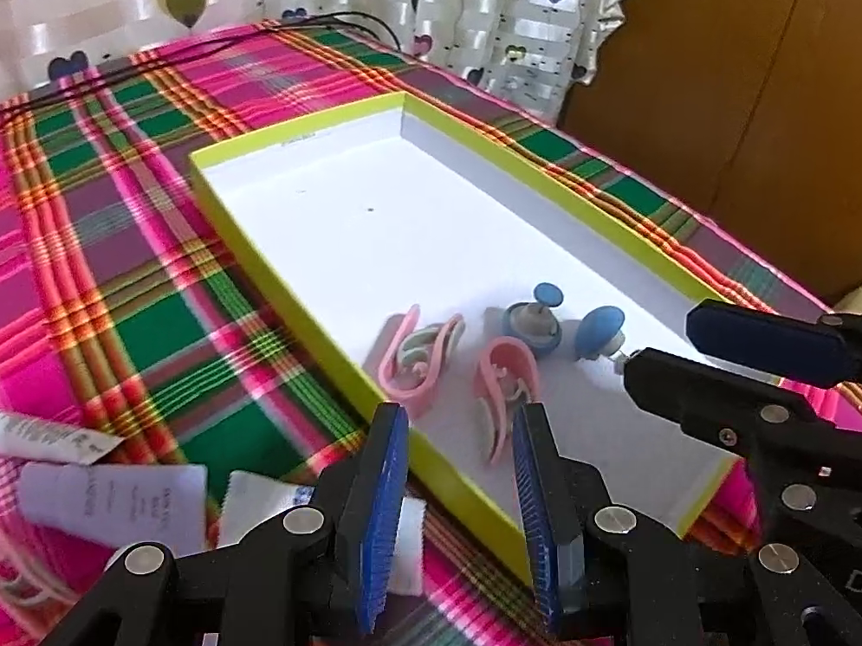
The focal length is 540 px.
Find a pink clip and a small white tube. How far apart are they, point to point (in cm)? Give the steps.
Pink clip: at (505, 363), depth ≈ 21.2 cm
Small white tube: at (106, 503), depth ≈ 13.7 cm
Offset in the image plane ≈ 14.1 cm
Depth offset = 21.2 − 13.7 = 7.5 cm
Straight-line distance = √(offset in the image plane² + depth offset²) = √(14.1² + 7.5²) = 16.0 cm
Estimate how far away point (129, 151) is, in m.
0.309
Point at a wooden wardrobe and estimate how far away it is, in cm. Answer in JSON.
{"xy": [804, 74], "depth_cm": 77.0}
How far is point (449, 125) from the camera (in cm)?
31.9
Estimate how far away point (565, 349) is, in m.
0.237
